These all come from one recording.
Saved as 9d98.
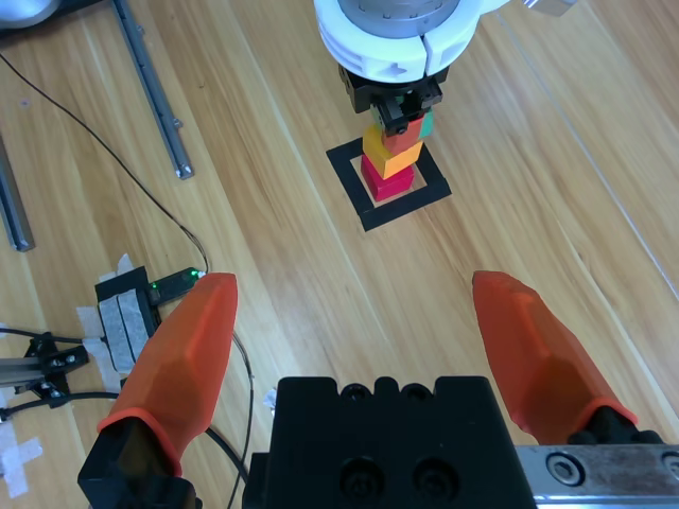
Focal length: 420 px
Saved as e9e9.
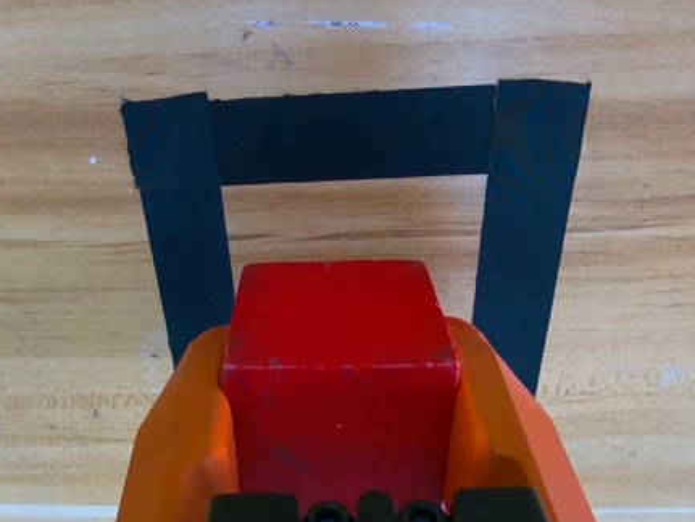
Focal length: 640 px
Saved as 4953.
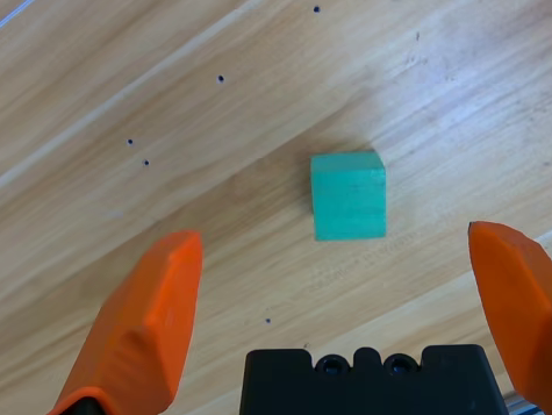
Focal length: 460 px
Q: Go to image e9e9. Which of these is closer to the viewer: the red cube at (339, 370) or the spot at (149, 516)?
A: The spot at (149, 516)
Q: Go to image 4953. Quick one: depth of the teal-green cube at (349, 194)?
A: 0.247 metres
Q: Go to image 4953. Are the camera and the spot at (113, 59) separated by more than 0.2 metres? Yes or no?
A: Yes
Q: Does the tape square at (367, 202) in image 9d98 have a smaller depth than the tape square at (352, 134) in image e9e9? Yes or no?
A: No
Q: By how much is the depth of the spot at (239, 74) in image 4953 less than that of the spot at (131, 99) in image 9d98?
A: 0.209 metres
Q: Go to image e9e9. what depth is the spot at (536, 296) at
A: 0.166 metres
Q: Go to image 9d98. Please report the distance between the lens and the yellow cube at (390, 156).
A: 0.361 metres
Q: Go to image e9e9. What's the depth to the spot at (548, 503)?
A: 0.088 metres
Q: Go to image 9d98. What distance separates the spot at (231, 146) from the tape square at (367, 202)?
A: 0.165 metres
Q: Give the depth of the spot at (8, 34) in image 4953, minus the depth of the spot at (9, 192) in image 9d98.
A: -0.176 metres
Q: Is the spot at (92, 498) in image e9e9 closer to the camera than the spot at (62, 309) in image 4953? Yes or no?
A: Yes
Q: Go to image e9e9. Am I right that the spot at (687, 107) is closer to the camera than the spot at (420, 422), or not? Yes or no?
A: No
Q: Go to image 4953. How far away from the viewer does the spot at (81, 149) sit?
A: 0.295 metres
